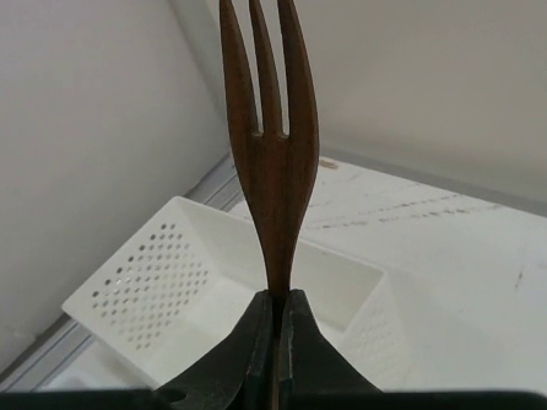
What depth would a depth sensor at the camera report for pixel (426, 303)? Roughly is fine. around 355mm
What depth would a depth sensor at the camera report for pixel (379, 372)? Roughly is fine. around 281mm
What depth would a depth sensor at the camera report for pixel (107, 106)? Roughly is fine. around 570mm
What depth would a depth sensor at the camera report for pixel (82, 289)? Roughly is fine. around 350mm
